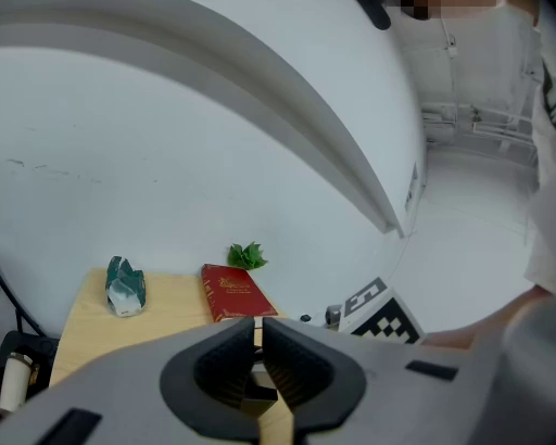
distance camera the point at column 344, row 154
In inches, please. Return JSON.
Answer: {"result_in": 33.0}
Which object, the point at column 281, row 259 or the point at column 367, row 245, has more distance to the camera? Return JSON.
Answer: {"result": "point at column 367, row 245"}
Is the point at column 161, row 319 set back farther from the camera than the point at column 292, row 164? Return JSON.
Answer: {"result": false}
Determine whether the point at column 222, row 201 or the point at column 400, row 148 is closer to the camera. Return JSON.
Answer: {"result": "point at column 222, row 201"}
how far away is the point at column 292, row 164 from the point at column 367, row 245
In inches, please. Return JSON.
Answer: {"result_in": 52.5}
Tell me the distance between the point at column 161, row 319 and the point at column 344, row 154. In inches, please. Return JSON.
Answer: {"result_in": 40.5}
